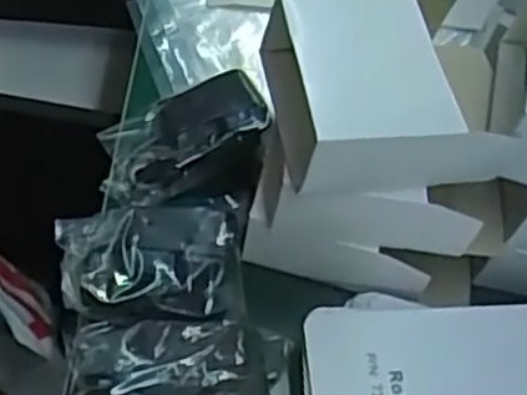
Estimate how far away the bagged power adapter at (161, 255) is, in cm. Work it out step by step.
Endpoints: (60, 267), (240, 261)
Actual size ≈ 11.4 cm
Size in pixels = √((240 - 60)² + (267 - 261)²) = 180 px
Focal length ≈ 810 px
Distance = focal length · actual size / size in pixels = 810 · 11.4 / 180 = 51.3 cm
